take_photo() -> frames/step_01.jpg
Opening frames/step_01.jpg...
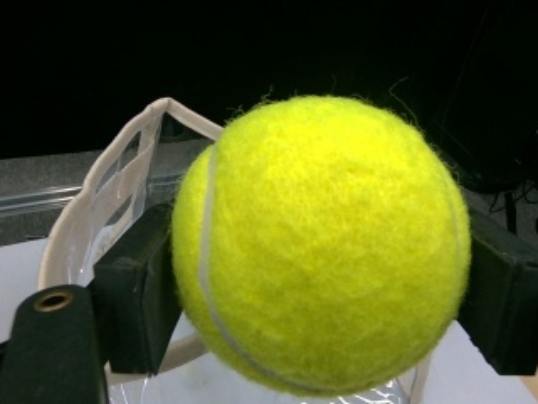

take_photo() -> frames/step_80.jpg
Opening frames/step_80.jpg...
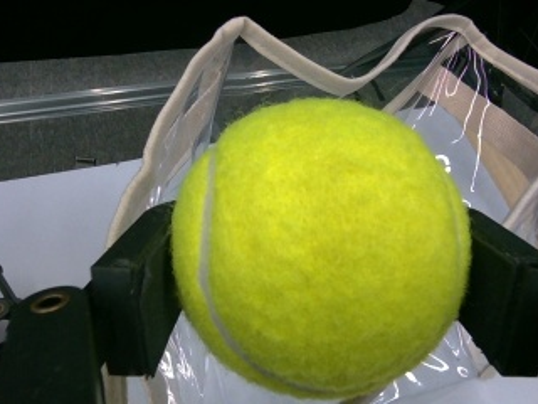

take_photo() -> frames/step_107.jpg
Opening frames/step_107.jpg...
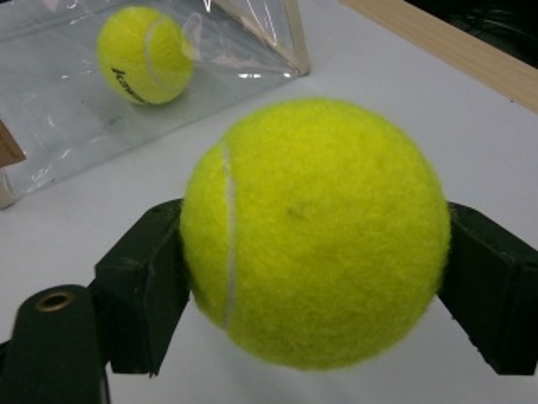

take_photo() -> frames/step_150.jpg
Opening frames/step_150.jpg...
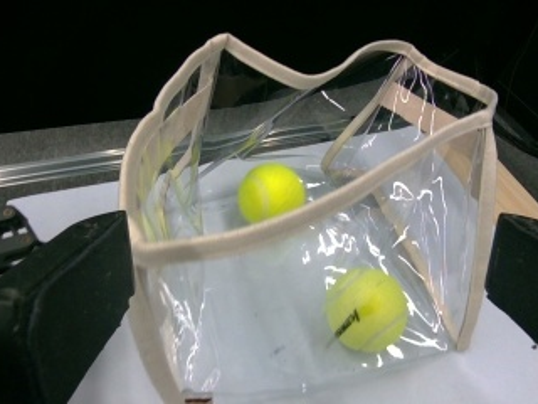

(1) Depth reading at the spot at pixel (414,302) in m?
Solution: 0.34
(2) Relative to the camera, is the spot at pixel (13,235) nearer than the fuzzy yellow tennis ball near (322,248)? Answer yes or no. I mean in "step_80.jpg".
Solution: No
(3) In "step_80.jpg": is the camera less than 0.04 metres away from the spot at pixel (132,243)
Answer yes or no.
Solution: No
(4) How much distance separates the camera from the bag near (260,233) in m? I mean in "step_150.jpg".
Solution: 0.13
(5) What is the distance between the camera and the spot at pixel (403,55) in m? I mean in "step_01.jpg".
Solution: 1.33
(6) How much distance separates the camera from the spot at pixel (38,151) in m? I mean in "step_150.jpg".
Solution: 1.34
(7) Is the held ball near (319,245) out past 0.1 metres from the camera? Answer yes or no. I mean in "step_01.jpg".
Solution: No
